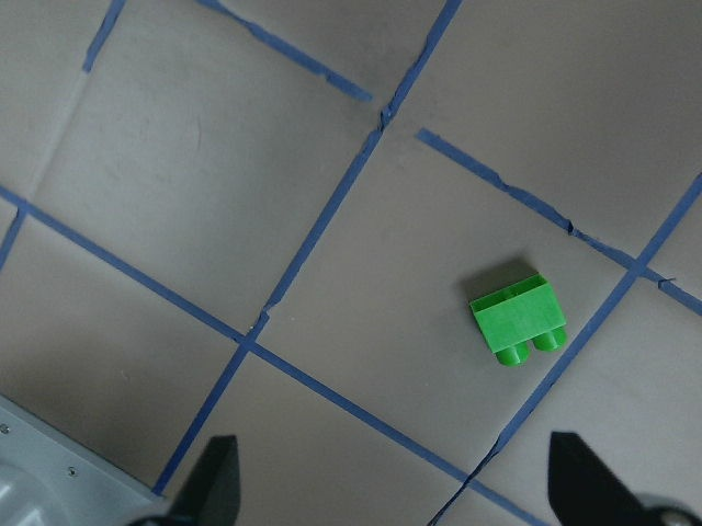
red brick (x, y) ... Red brick not visible
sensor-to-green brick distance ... 40 cm
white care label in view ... N
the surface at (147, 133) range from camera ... 43 cm
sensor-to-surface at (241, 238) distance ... 44 cm
